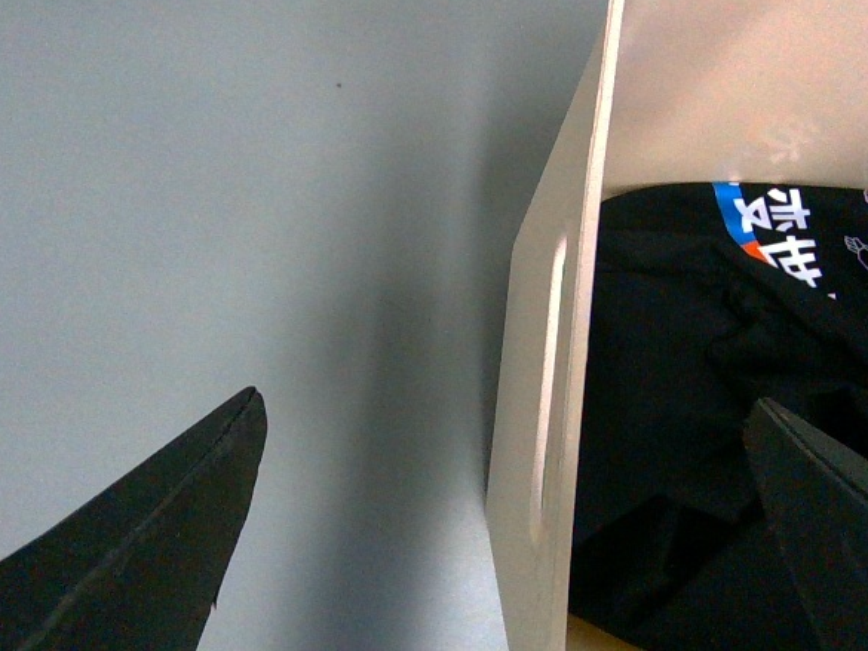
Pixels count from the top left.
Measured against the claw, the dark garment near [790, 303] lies right.
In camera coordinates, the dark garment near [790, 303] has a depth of 26.7 centimetres.
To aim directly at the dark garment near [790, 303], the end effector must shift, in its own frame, down.
